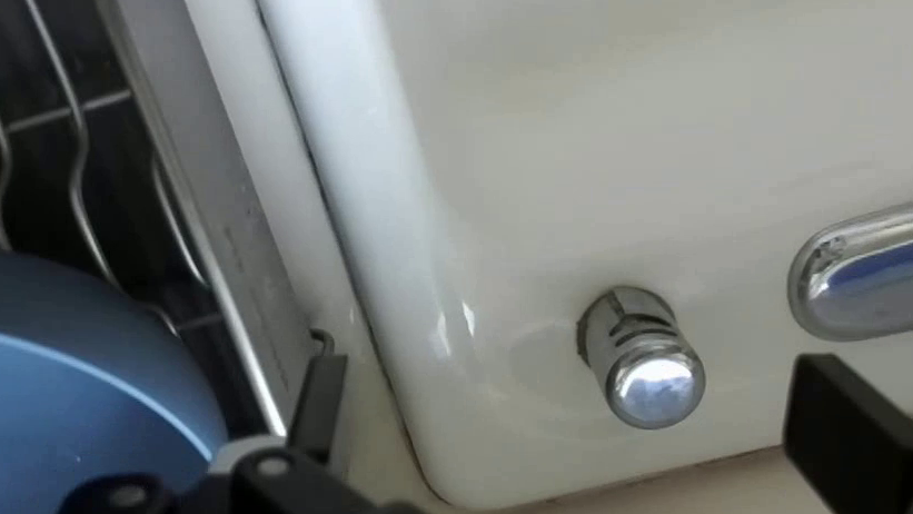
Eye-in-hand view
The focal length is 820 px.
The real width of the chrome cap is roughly 3.8 centimetres.
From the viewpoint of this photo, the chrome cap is 32.3 centimetres away.
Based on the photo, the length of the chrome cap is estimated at 6.4 centimetres.
